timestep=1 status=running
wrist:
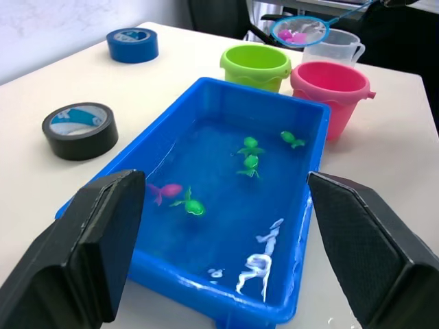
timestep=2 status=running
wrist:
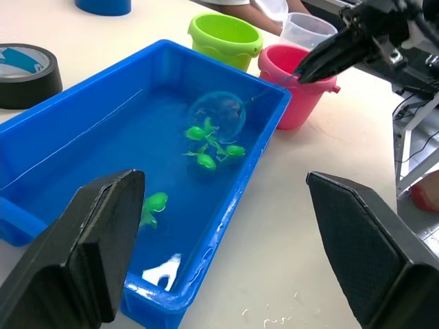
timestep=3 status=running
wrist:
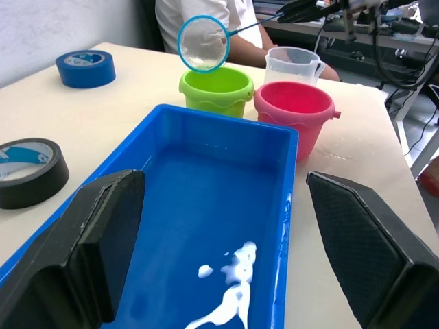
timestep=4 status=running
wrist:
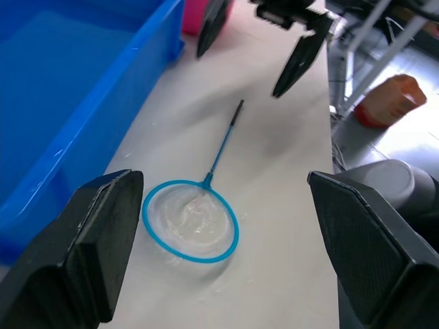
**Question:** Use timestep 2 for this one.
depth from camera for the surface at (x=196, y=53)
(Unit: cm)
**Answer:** 34.4 cm, roughly.

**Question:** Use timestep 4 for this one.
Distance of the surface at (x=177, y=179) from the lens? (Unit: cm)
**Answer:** It's 21.2 cm away.

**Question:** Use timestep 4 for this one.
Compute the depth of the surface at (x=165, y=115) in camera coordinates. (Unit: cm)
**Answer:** Maybe 25.3 cm.

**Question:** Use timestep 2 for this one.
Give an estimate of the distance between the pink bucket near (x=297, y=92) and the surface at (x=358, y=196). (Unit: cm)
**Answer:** About 27.9 cm, straight-line.

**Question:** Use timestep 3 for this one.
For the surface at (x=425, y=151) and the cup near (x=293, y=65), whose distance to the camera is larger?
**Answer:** That's the surface at (x=425, y=151).

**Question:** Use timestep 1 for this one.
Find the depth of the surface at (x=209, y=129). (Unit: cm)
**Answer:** The surface at (x=209, y=129) sits about 39.8 cm away.

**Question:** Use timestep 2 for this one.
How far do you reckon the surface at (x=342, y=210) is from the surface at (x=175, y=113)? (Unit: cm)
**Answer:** Roughly 30.1 cm in a straight line.

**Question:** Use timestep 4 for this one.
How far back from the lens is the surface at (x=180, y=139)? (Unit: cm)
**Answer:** Roughly 23.8 cm from the viewpoint.

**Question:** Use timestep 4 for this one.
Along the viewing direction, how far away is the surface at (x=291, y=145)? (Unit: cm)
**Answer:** It's roughly 26.4 cm from the lens.

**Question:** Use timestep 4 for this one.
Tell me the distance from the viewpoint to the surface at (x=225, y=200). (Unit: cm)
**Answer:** Approximately 20.9 cm.

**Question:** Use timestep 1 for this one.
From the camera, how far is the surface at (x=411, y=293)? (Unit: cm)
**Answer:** It's about 5.7 cm away.

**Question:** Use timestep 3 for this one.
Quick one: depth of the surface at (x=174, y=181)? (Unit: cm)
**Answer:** 34.3 cm.

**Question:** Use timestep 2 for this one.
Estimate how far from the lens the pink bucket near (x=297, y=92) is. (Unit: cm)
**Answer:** Roughly 32.7 cm from the viewpoint.

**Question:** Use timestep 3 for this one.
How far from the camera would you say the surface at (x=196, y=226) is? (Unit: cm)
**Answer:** I'd estimate 28.8 cm.

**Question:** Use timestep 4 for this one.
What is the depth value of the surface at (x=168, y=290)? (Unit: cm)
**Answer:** I'd say 16.2 cm.

